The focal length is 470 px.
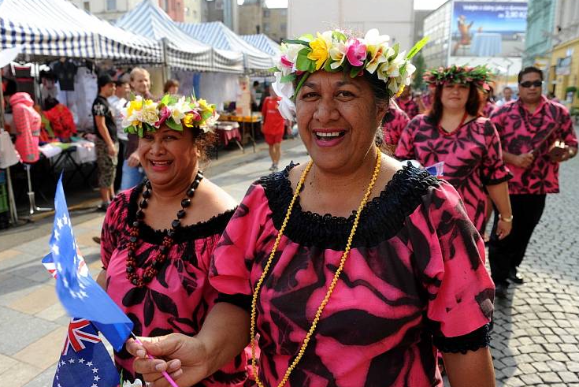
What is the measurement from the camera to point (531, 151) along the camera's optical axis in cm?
425

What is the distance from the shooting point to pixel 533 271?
16.1 feet

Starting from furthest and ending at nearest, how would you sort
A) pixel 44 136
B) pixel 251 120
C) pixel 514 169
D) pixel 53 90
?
1. pixel 251 120
2. pixel 53 90
3. pixel 44 136
4. pixel 514 169

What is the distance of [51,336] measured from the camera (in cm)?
369

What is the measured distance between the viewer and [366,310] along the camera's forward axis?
1276 millimetres

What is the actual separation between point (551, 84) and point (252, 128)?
31.7 metres

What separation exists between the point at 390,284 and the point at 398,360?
0.24 meters

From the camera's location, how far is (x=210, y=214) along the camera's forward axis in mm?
2104

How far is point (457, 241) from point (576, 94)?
101ft

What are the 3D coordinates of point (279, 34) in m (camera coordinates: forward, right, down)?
(75.39, -1.63, -25.47)

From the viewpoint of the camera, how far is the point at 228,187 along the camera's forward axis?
29.6 feet

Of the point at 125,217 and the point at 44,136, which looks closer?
the point at 125,217

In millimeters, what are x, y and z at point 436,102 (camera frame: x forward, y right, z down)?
(3589, 1124, -697)

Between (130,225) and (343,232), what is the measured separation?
1.21m

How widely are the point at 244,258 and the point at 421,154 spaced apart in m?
2.26

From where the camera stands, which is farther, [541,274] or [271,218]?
[541,274]

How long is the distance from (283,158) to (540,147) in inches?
357

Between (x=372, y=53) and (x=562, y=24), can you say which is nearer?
(x=372, y=53)

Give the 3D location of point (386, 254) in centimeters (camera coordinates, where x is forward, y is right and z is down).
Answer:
(131, 27, 17)

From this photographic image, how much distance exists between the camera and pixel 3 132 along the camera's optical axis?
6.33 m

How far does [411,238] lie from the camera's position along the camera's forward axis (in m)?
1.30

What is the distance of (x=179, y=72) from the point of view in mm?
13831

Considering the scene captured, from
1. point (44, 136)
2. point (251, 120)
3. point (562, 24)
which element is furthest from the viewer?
point (562, 24)
